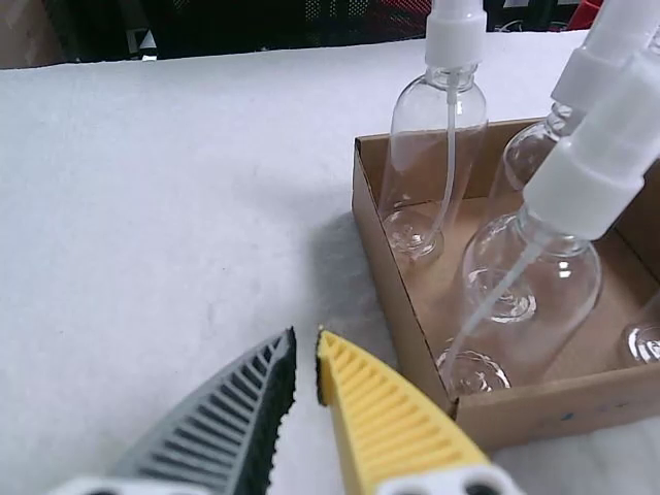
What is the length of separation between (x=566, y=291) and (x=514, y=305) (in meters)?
0.02

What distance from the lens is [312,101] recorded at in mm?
394

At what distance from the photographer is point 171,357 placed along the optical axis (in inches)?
9.27

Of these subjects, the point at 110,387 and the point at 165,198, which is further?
the point at 165,198

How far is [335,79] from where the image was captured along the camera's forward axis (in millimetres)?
418

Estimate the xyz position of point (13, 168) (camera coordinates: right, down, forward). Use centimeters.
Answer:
(-22.4, -5.7, 33.0)

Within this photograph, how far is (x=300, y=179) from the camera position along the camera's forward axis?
0.33m

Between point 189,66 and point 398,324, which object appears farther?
point 189,66

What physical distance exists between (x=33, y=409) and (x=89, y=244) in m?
0.10

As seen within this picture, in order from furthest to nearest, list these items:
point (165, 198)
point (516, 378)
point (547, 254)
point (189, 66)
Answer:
1. point (189, 66)
2. point (165, 198)
3. point (516, 378)
4. point (547, 254)

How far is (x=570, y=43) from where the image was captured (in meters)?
0.47

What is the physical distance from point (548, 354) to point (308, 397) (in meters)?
0.11

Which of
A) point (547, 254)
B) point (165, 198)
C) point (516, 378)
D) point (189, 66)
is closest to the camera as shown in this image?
point (547, 254)

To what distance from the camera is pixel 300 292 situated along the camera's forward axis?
0.26 metres

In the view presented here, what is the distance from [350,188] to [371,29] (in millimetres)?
409

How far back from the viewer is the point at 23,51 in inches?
47.99

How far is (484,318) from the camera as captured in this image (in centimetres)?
17.3

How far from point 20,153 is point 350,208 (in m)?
0.25

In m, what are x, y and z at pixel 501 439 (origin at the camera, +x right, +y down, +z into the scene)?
(0.073, 0.082, 0.200)

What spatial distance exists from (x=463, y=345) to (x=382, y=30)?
0.56 m

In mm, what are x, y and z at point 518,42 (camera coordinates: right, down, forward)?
(188, -207, 470)

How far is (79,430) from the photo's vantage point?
0.21 m
